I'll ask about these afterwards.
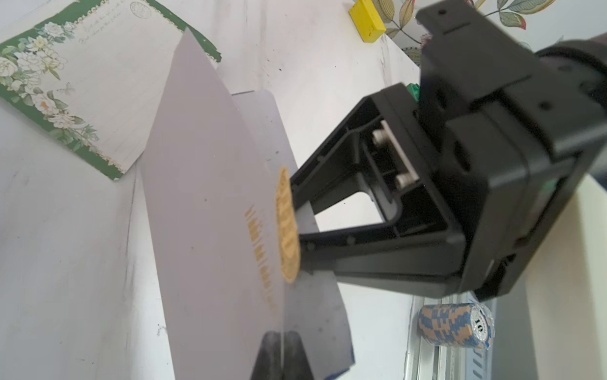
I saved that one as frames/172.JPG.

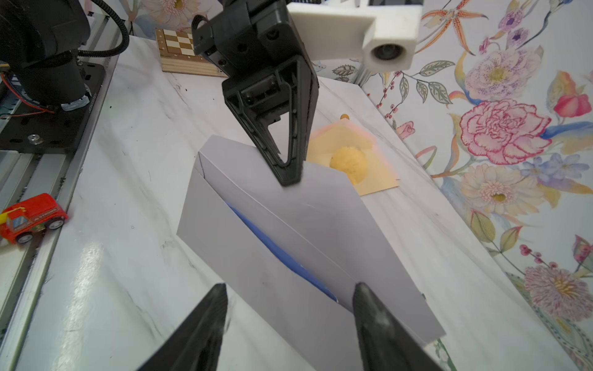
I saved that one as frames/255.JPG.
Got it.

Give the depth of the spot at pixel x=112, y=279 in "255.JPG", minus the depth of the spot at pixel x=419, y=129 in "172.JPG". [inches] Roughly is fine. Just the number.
4
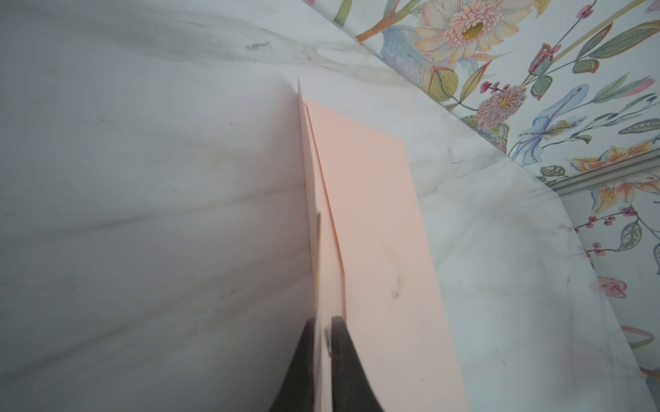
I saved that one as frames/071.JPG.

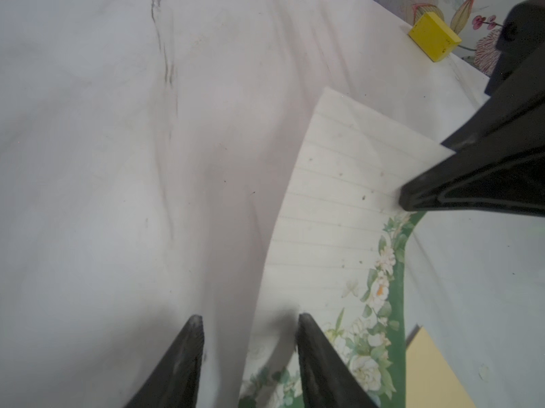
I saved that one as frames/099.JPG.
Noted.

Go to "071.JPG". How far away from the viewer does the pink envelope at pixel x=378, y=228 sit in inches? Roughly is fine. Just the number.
6
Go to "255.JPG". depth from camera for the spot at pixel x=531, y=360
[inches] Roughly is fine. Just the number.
13
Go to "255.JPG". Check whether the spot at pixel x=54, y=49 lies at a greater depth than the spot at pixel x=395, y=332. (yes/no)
yes
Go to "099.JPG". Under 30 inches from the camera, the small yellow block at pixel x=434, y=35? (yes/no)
yes
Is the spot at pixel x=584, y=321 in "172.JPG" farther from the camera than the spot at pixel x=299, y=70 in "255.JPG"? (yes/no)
no
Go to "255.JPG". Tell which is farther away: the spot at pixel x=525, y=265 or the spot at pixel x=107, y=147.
spot at pixel x=525, y=265
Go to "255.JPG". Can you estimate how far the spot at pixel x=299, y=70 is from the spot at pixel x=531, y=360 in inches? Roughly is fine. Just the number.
21
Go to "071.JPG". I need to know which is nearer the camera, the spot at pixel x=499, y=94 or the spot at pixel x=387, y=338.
spot at pixel x=387, y=338
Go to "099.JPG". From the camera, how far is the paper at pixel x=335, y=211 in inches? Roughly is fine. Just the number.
4
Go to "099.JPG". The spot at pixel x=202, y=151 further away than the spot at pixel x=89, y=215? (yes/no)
yes
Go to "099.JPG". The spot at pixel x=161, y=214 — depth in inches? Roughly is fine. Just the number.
5
